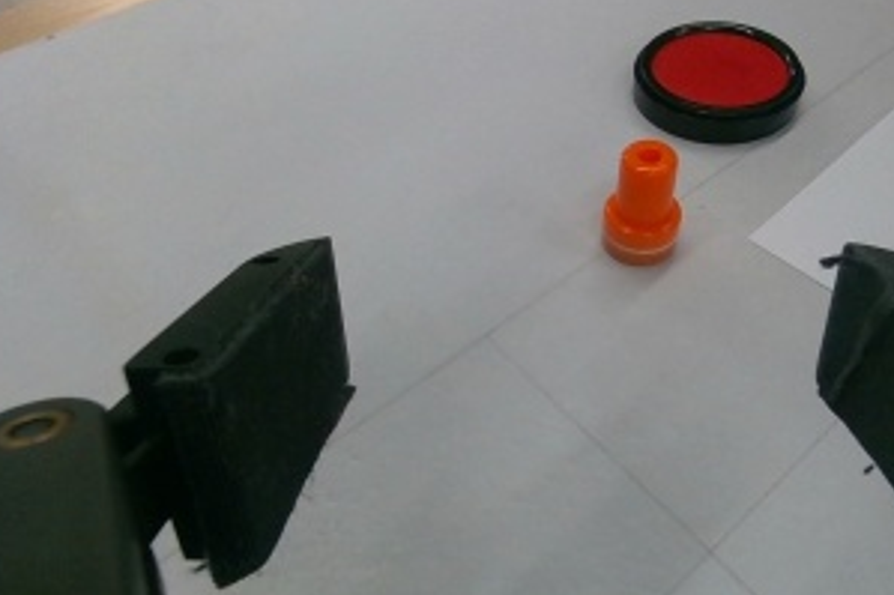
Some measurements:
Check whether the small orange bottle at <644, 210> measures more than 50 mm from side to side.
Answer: no
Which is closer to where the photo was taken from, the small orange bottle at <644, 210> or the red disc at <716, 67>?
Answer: small orange bottle
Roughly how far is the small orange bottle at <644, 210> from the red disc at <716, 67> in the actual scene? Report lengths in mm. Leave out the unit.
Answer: 100
